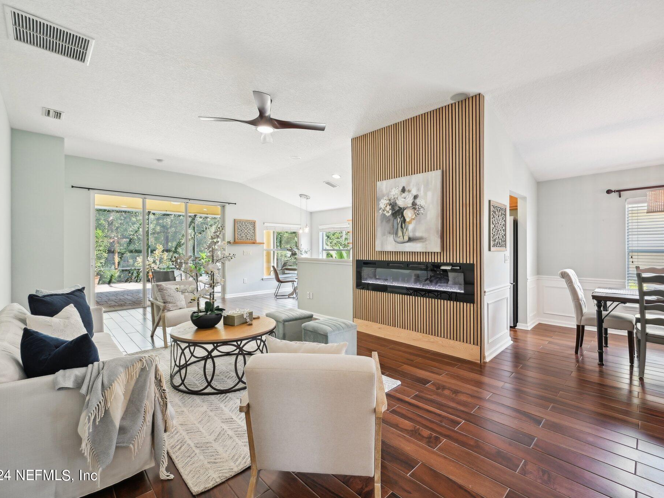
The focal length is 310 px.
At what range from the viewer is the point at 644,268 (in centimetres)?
379

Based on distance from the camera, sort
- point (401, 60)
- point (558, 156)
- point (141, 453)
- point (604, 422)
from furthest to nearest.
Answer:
point (558, 156) > point (401, 60) > point (604, 422) > point (141, 453)

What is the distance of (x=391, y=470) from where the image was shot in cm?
175

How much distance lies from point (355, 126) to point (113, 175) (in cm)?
512

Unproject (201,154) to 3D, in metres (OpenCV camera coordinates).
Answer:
(-2.35, -1.71, 5.75)

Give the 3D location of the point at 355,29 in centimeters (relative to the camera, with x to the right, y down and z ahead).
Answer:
(19, -168, 240)

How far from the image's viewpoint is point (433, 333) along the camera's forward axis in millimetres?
3789

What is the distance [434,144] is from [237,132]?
2876mm

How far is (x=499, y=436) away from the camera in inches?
80.3

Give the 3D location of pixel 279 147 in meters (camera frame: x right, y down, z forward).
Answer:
(-0.89, -1.74, 5.39)

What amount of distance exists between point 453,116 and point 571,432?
315 cm

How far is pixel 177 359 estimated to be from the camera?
3.47 metres

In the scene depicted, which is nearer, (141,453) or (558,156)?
(141,453)

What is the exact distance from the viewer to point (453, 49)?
257 centimetres

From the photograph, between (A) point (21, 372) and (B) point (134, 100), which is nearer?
(A) point (21, 372)

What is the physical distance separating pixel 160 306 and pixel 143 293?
10.6 feet

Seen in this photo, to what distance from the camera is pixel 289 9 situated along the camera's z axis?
222cm

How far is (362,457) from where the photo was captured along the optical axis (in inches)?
57.4

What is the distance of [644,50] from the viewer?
2374 millimetres

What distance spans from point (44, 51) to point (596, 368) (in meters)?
5.94

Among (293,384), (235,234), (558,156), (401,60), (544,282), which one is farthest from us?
(235,234)

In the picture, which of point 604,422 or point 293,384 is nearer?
point 293,384

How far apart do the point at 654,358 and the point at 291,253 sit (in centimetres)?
804
